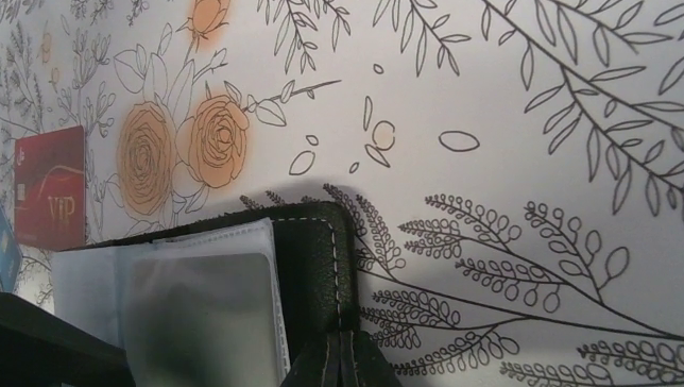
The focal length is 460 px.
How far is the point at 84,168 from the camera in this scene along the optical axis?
183mm

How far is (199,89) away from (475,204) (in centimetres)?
9.1

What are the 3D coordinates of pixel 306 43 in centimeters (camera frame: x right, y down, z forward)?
(-0.8, -3.6, 10.8)

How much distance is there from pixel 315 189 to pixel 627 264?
0.205ft

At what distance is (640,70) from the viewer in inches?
2.61

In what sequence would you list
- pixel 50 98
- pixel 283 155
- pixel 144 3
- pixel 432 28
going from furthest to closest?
pixel 50 98 → pixel 144 3 → pixel 283 155 → pixel 432 28

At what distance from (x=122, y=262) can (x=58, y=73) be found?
10.7 centimetres

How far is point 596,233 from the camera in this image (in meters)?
0.070

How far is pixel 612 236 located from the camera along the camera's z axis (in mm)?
69

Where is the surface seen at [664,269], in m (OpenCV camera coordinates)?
(0.046, 0.011, 0.065)

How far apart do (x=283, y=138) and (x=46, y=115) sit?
0.159 m

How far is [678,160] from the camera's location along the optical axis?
0.209ft

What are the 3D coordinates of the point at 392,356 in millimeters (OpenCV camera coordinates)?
(10, 33, 92)

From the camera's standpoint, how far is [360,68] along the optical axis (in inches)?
3.85

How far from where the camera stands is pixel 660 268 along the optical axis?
0.065 metres

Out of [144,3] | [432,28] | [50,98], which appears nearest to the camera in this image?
[432,28]

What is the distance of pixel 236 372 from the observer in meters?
0.113

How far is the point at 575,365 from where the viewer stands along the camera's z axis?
7.1 cm

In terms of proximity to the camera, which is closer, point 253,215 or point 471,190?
point 471,190

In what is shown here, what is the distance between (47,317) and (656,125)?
6.31 inches

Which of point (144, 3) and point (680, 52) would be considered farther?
point (144, 3)

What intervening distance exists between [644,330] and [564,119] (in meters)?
0.033

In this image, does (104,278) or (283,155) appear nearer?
(283,155)
